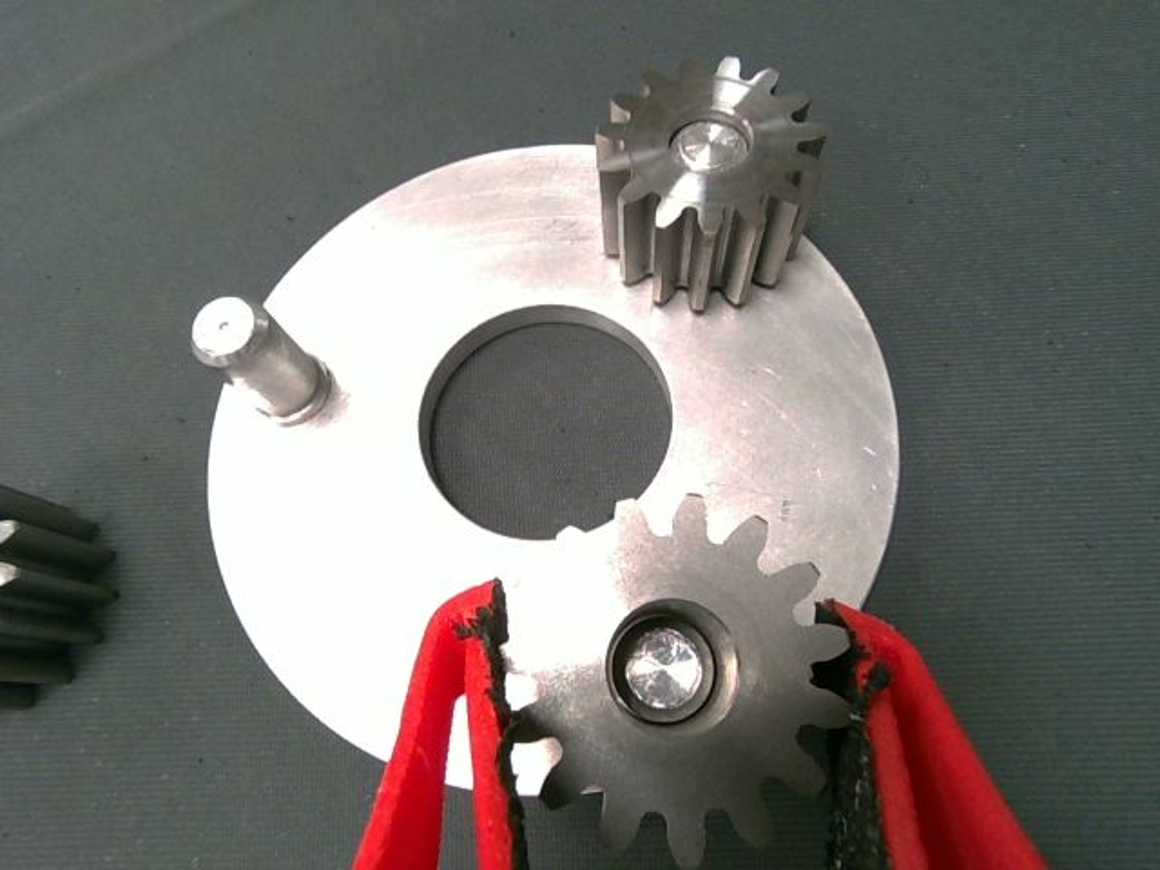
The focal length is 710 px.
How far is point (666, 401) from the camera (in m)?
0.145
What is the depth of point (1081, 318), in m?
0.148
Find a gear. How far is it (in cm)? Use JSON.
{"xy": [707, 158], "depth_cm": 12.6}
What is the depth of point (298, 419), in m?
0.140
